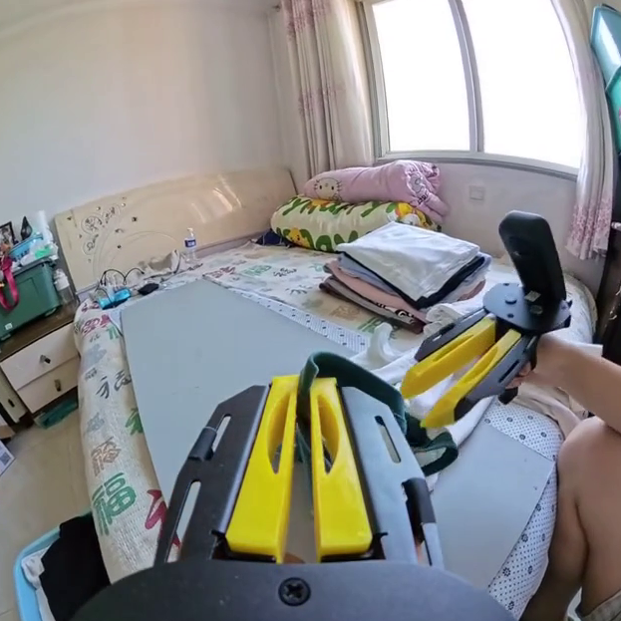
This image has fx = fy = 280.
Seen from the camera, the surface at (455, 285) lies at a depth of 27 in.
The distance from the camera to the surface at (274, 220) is 76 in.
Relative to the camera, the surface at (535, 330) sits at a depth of 7 in.
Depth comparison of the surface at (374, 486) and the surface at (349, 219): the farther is the surface at (349, 219).
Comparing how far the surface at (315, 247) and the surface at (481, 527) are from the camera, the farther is the surface at (315, 247).
